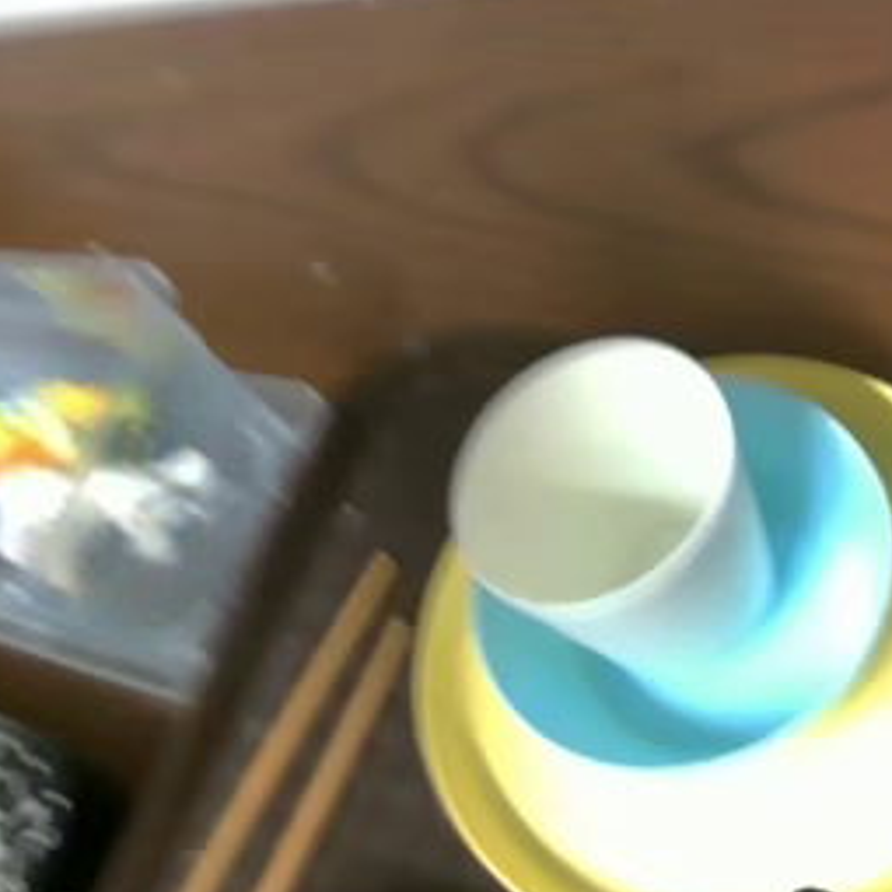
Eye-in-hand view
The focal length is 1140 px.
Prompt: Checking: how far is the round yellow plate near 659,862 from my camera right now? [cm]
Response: About 32.7 centimeters.

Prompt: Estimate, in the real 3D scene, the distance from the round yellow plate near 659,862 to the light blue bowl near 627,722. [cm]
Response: Just about 4.1 centimeters.

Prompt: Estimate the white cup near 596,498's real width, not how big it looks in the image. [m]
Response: 0.072 meters or so.

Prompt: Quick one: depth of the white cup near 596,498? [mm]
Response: About 291 millimeters.

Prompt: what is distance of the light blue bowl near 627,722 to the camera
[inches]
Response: Approximately 12.9 inches.

